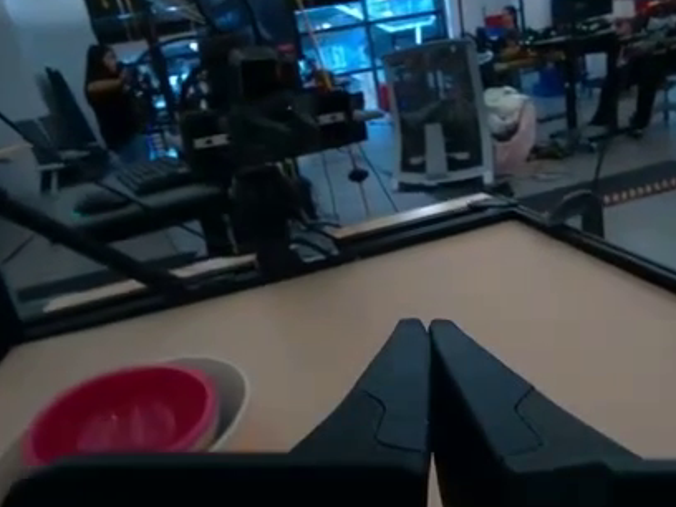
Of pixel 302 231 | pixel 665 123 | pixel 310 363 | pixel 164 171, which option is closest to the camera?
pixel 310 363

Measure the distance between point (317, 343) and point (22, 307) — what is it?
48.9 cm

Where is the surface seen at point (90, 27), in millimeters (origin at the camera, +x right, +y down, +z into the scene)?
(-1935, -1775, 4307)

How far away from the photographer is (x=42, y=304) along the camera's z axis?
80.5 cm

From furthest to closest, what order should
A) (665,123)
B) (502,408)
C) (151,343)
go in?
(665,123) > (151,343) > (502,408)

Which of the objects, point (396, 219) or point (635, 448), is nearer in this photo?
point (635, 448)

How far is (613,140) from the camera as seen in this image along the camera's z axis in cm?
424.6

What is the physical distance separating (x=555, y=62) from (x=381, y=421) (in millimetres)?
4615

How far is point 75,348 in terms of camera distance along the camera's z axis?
0.665 meters

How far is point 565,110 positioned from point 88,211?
4125mm

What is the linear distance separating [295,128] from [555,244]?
0.372m

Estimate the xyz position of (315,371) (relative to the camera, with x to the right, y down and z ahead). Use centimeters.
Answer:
(-2.0, 11.2, 51.3)

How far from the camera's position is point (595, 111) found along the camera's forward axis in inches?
169.10

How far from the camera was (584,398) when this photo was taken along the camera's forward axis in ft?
1.318

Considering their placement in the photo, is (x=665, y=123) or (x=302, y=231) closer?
(x=302, y=231)

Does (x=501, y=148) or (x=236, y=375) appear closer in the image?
(x=236, y=375)

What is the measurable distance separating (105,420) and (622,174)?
12.385 feet

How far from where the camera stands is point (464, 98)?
239.5 centimetres

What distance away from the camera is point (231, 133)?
546mm

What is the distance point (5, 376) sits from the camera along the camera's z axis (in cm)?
62.7

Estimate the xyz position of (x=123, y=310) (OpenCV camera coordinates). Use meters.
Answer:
(-0.283, 0.076, 0.732)

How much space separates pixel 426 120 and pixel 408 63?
1.037 feet

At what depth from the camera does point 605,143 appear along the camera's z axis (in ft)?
13.330
